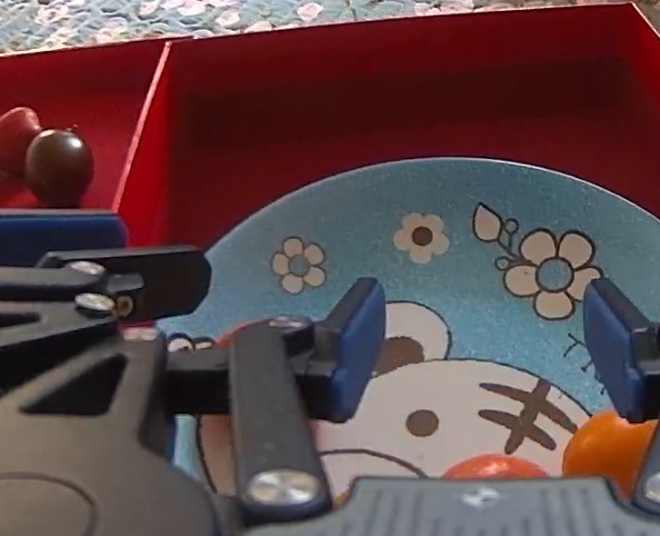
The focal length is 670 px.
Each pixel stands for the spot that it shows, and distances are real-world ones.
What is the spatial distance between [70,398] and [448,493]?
5.0 cm

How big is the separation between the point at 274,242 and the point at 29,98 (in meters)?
0.232

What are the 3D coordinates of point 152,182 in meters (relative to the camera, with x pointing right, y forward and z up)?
(-0.074, 0.273, 0.033)

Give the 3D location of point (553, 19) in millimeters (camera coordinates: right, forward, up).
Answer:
(106, 298, 120)

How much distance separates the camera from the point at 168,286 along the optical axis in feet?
0.561

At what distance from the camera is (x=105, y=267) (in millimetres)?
159

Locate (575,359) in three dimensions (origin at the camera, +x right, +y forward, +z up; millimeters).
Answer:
(87, 234, -35)

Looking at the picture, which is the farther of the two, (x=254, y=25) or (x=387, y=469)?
(x=254, y=25)

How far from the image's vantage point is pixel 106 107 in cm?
38.3

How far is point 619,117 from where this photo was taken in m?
0.309

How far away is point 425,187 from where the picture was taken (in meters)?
0.276

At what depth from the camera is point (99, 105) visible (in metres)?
0.385

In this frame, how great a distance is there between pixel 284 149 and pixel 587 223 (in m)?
0.157

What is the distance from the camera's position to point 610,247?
0.813ft

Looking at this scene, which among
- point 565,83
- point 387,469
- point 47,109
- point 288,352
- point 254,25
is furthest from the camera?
point 254,25

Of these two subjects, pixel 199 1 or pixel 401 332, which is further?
pixel 199 1

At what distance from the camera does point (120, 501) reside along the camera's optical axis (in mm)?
62

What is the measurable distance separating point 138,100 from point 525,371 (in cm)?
27.3

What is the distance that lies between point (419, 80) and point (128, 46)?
0.181 m

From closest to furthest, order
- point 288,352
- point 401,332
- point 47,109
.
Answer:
point 288,352
point 401,332
point 47,109

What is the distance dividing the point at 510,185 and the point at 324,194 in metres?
0.076

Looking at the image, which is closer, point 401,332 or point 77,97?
point 401,332

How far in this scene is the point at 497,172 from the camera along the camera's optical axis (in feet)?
0.885
